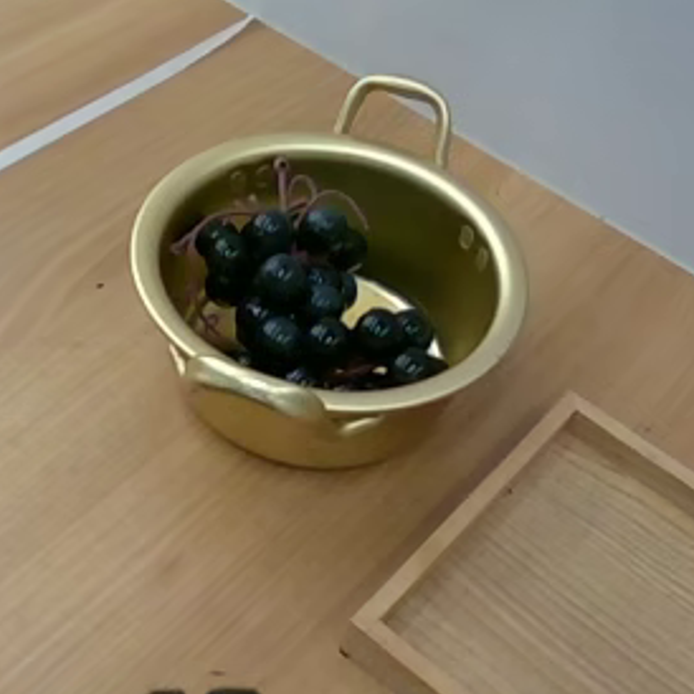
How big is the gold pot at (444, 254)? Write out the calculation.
Physical size ~ 15.5 cm
Edges: (265, 137), (410, 444)
Size in the image = sqrt((410 - 265)**2 + (444 - 137)**2) = 340 px
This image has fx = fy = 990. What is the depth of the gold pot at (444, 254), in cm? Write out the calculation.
Distance from the camera = focal length * physical size / size in the image = 990 * 15.5 / 340 = 45.1 cm
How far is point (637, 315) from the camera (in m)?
0.517
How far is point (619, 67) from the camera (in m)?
0.498
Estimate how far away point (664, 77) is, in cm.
48.7
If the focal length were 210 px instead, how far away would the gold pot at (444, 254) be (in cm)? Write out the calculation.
Distance from the camera = focal length * physical size / size in the image = 210 * 15.5 / 340 = 9.6 cm
